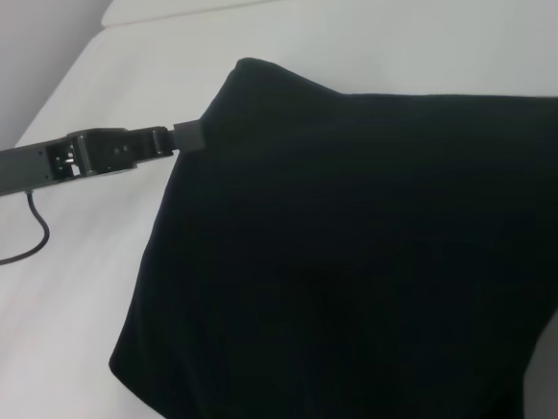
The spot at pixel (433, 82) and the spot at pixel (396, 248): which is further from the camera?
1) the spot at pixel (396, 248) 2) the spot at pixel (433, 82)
2
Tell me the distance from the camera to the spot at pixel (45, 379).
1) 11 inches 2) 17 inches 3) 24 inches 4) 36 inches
2
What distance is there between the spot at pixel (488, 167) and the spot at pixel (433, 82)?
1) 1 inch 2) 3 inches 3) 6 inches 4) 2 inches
2
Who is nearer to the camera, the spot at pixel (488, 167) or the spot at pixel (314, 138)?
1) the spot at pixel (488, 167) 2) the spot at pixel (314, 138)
1
